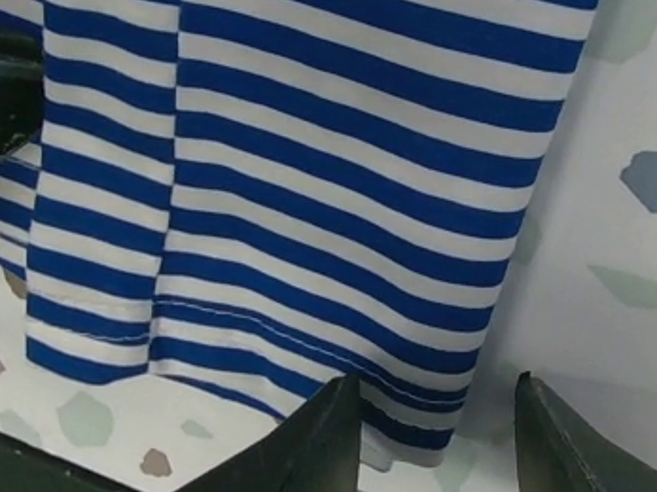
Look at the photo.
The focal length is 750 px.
depth margin the surface at (67,349) over the surface at (623,347) (mm) = 29
real distance the surface at (572,133) to the surface at (262,252) (mm) = 63
Euclidean distance the surface at (67,349) to the surface at (623,347) (mm) = 113
the surface at (262,252) observed depth (mm) = 148
estimated depth of the surface at (163,86) (mm) = 140
